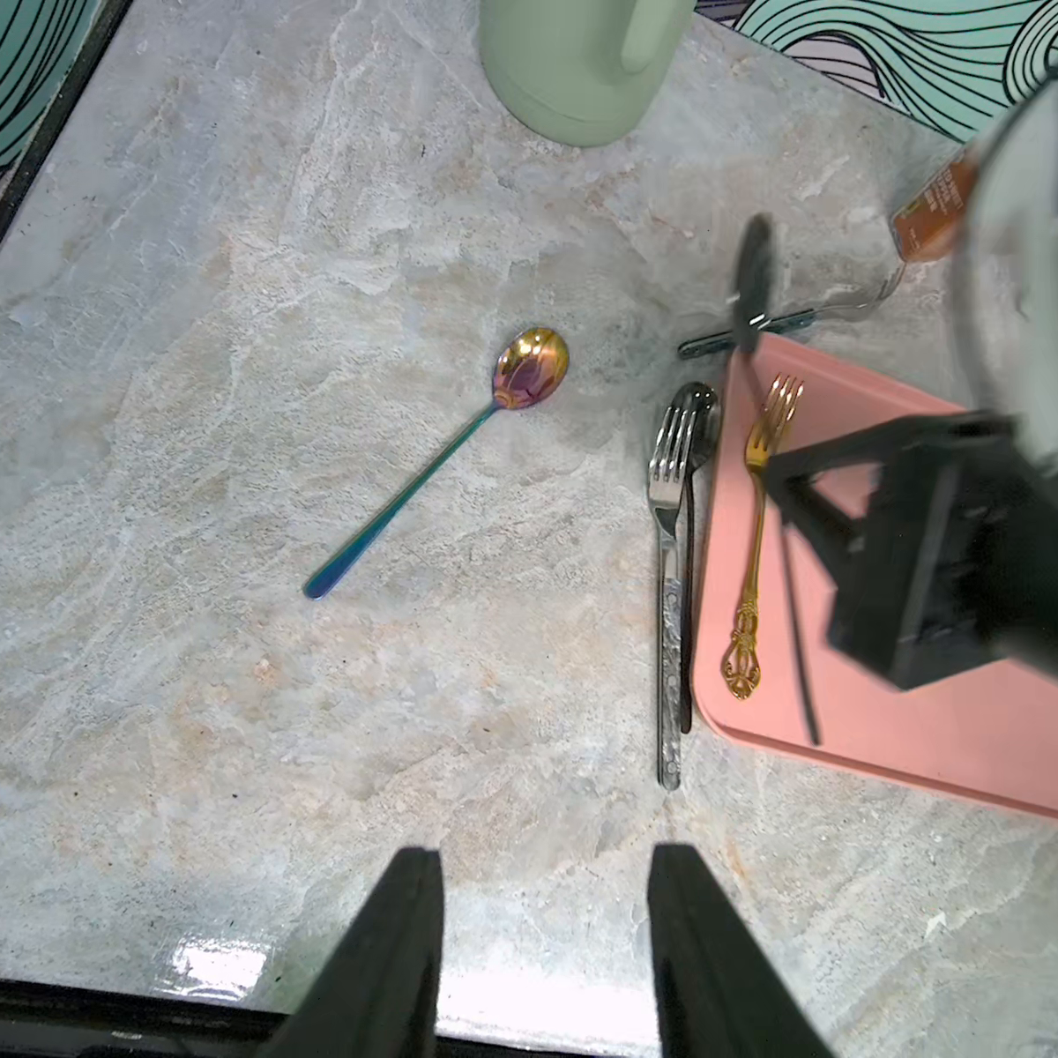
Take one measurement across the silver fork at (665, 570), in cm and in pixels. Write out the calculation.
Real size ≈ 21.9 cm
Edges: (657, 776), (673, 404)
Size in pixels = √((673 − 657)² + (776 − 404)²) = 372 px
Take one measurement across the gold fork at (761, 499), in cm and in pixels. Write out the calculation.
Real size ≈ 21.4 cm
Edges: (733, 694), (780, 374)
Size in pixels = √((780 − 733)² + (694 − 374)²) = 323 px
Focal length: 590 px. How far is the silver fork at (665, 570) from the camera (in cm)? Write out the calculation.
Depth = focal length × real size / size in pixels = 590 × 21.9 / 372 = 34.7 cm
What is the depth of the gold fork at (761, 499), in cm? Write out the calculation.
Depth = focal length × real size / size in pixels = 590 × 21.4 / 323 = 39.1 cm
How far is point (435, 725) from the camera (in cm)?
31.9
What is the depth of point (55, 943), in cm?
26.2
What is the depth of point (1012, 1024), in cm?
35.9
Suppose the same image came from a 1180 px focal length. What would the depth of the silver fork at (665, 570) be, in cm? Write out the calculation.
Depth = focal length × real size / size in pixels = 1180 × 21.9 / 372 = 69.5 cm
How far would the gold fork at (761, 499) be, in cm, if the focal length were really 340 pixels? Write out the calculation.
Depth = focal length × real size / size in pixels = 340 × 21.4 / 323 = 22.5 cm
